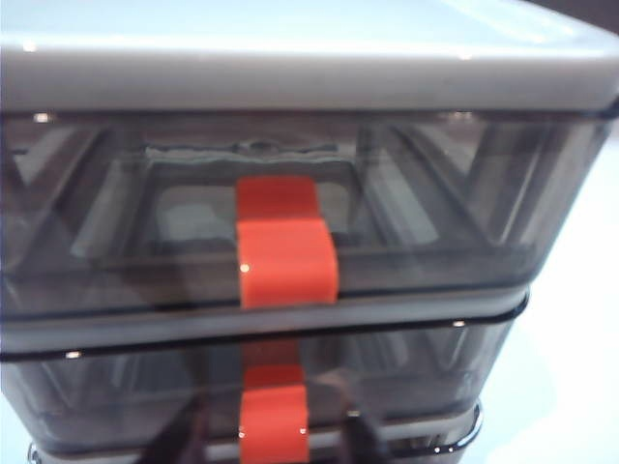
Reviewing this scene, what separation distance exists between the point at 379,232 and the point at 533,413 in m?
0.17

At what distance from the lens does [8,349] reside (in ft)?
0.28

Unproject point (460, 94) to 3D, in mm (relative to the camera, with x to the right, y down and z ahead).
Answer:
(24, -23, 74)

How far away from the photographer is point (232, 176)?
74mm

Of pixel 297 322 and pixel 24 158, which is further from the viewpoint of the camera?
pixel 297 322

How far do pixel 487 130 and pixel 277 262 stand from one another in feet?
0.14

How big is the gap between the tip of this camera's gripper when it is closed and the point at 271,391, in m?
0.01

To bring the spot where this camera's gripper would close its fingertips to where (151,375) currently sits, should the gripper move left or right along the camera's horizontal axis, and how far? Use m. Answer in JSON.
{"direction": "left", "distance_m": 0.028}

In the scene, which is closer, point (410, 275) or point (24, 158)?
point (24, 158)

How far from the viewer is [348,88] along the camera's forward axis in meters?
0.07

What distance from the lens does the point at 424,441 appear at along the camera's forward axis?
133 mm

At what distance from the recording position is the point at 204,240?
81 mm

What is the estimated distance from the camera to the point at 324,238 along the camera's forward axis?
77 mm

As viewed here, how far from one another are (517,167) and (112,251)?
0.08 m

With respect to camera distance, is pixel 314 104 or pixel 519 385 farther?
pixel 519 385

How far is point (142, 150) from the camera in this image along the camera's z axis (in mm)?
69

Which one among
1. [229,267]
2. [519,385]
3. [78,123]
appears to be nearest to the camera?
[78,123]

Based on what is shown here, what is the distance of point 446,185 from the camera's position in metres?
0.08

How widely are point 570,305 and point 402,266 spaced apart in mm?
215

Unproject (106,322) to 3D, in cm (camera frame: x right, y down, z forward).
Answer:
(-4.1, 1.7, 8.6)

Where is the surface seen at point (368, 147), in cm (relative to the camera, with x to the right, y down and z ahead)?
(0.9, -1.5, 7.5)

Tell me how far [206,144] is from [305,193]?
0.062ft

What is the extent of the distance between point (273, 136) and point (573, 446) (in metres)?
0.20

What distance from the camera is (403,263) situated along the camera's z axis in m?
0.09

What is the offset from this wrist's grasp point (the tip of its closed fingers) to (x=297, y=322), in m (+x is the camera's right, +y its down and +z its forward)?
(0.005, -0.018, 0.002)

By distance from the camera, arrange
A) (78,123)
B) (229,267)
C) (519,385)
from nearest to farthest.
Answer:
(78,123) → (229,267) → (519,385)

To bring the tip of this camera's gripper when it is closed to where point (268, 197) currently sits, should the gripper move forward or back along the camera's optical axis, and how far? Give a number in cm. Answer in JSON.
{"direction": "back", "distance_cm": 1.8}
